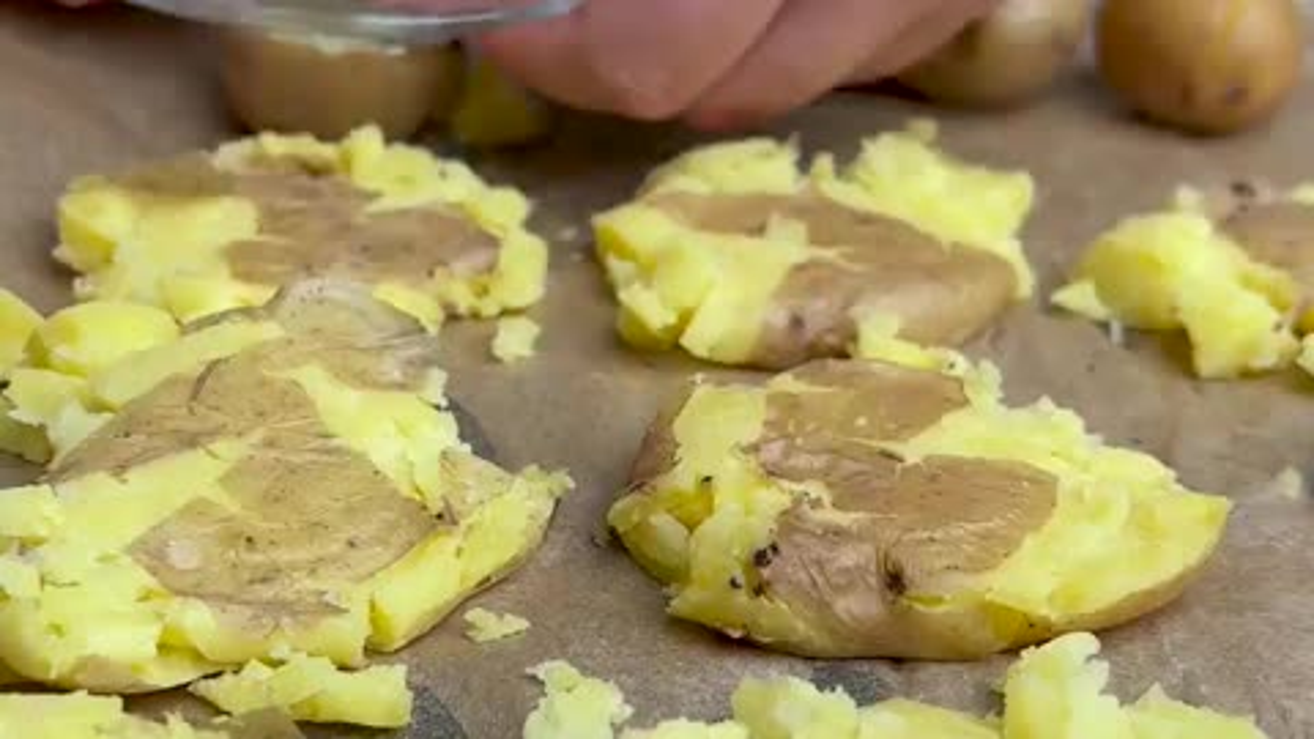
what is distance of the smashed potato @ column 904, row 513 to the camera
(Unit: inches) Estimated at 18.8 inches.
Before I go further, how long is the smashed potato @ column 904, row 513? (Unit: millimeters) I'd say 82 millimeters.
